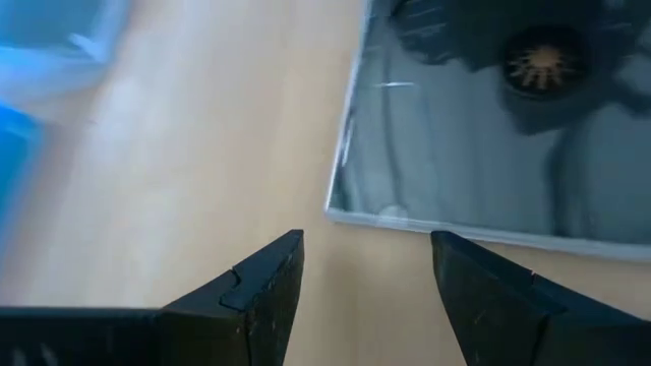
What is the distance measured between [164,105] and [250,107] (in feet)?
0.200

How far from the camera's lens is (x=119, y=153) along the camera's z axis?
18.6cm

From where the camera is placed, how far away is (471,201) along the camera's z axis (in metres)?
0.109

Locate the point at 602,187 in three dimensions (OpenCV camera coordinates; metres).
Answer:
(0.081, 0.000, 0.096)

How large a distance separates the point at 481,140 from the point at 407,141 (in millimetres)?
26

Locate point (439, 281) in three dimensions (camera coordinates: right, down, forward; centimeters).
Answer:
(3.2, 2.7, 9.5)

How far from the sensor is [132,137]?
0.186m

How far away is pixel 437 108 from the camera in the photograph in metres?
0.123

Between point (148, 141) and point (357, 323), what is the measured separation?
147 millimetres

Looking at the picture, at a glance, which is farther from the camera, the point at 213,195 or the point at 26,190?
the point at 26,190

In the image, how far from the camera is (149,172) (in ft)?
0.565

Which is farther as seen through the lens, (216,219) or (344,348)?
(216,219)

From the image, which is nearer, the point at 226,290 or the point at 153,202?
the point at 226,290

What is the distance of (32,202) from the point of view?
0.203m

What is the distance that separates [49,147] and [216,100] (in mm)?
135

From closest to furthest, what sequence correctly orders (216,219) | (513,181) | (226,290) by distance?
(226,290), (513,181), (216,219)

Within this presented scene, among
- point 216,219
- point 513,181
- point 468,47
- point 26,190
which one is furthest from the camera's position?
point 26,190

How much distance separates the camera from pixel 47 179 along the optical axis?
0.205m

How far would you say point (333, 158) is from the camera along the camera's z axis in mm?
134

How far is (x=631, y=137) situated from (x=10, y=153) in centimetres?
29.7

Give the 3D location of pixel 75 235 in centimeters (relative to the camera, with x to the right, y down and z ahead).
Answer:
(-13.9, 2.7, 17.9)

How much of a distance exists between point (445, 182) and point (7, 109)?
0.250 meters

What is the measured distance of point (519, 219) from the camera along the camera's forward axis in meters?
0.102
